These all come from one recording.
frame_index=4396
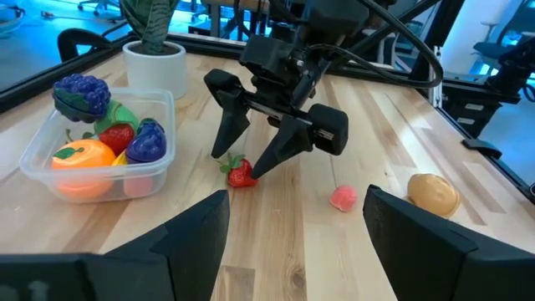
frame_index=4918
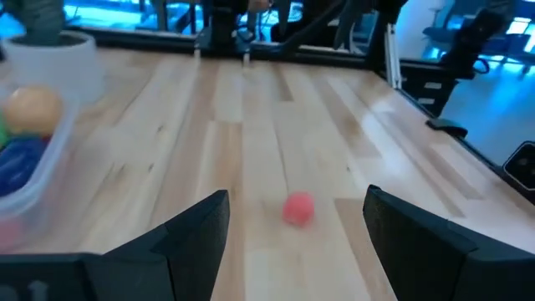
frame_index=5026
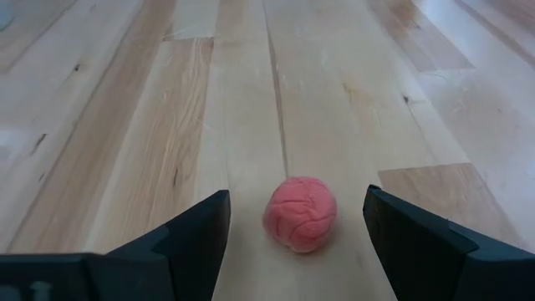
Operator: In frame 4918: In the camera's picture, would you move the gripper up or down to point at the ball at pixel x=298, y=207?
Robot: Down
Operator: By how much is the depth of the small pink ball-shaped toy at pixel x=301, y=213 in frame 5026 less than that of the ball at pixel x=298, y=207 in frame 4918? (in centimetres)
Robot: 13.4 cm
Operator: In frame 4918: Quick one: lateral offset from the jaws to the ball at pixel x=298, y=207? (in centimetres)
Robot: Right by 1.4 cm
